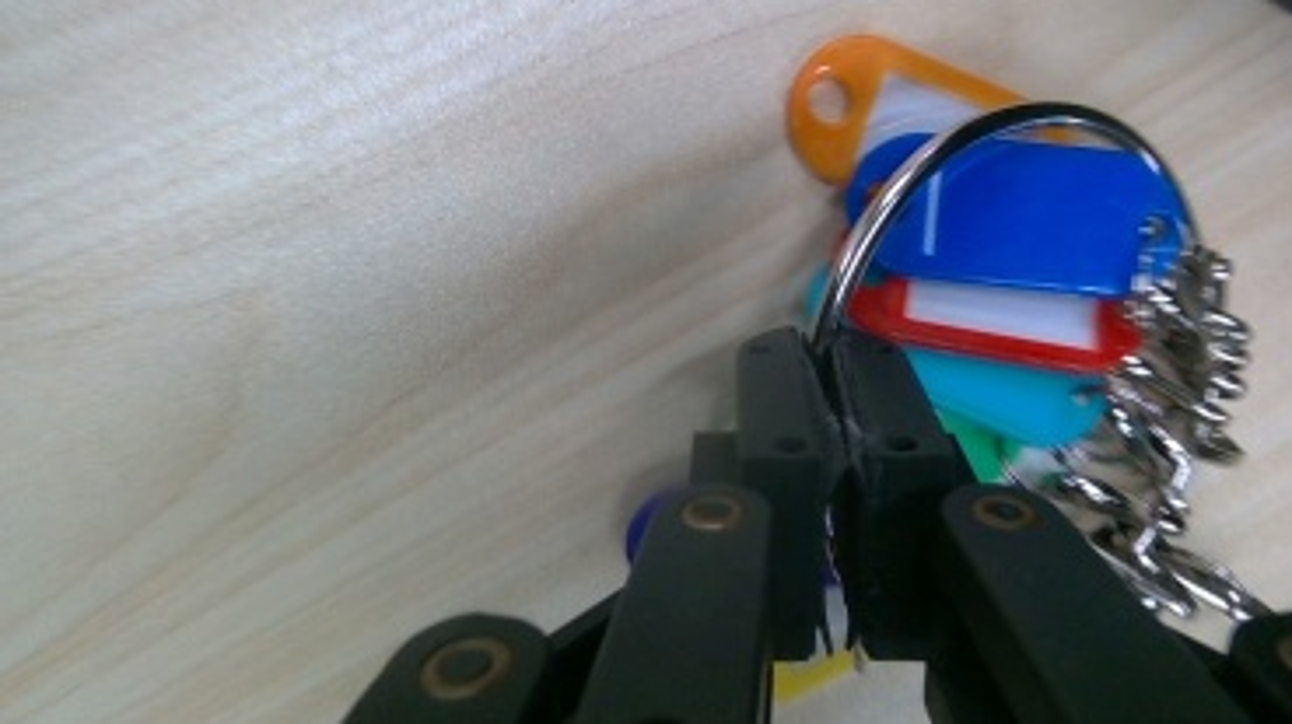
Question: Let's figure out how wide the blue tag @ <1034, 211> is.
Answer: 1.7 centimetres

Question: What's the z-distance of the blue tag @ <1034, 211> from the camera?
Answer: 9.0 centimetres

